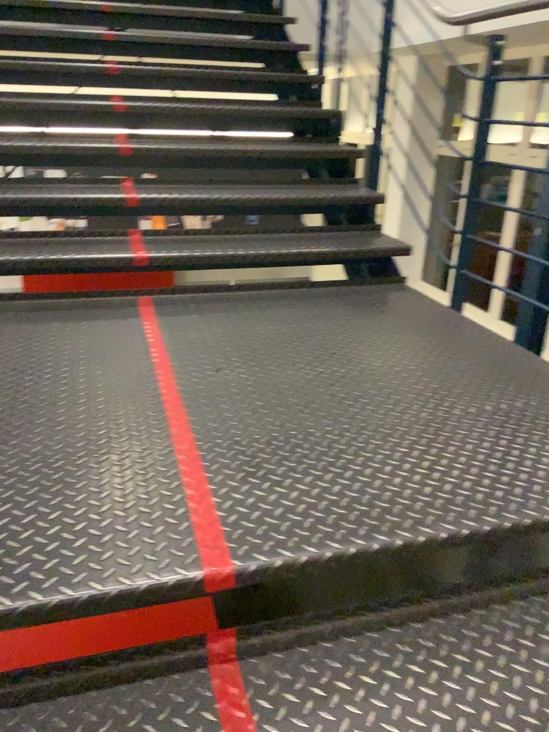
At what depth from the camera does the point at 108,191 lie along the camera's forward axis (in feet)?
8.77

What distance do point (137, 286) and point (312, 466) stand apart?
132 centimetres

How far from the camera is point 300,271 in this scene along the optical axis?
254 centimetres

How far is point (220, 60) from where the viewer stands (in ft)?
11.3

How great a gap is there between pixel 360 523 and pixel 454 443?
0.39 meters

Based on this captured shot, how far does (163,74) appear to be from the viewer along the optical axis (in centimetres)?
331

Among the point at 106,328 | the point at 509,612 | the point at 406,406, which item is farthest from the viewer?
the point at 106,328

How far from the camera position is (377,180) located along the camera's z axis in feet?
9.68

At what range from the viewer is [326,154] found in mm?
3102

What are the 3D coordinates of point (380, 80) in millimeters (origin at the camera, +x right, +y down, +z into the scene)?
(511, -1329, 2902)

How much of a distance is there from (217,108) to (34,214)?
1.13 m

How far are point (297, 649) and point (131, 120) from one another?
8.80 feet

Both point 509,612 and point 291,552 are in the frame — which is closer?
point 291,552

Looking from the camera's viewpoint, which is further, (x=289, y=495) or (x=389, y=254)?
(x=389, y=254)

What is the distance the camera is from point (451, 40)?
2.35 meters

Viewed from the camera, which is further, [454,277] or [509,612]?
[454,277]

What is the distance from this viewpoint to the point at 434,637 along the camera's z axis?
1.09 meters

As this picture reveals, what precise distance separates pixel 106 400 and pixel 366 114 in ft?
7.12

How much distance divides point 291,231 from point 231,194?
37cm

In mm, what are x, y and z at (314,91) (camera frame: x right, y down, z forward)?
(238, -1537, 3502)

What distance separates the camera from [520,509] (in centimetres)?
117

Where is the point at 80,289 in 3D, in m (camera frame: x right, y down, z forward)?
(-0.73, -0.26, 2.29)

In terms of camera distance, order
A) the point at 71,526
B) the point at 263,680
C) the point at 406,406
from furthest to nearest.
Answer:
the point at 406,406 > the point at 71,526 > the point at 263,680
